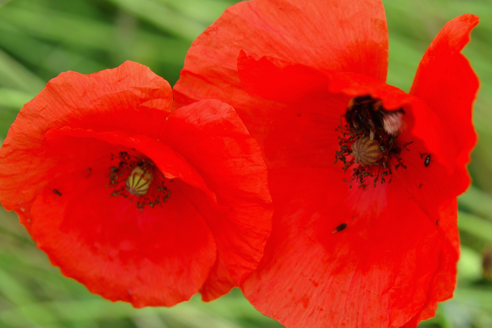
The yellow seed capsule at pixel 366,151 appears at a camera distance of 18.4 cm.
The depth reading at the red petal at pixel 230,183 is 17.1 cm.
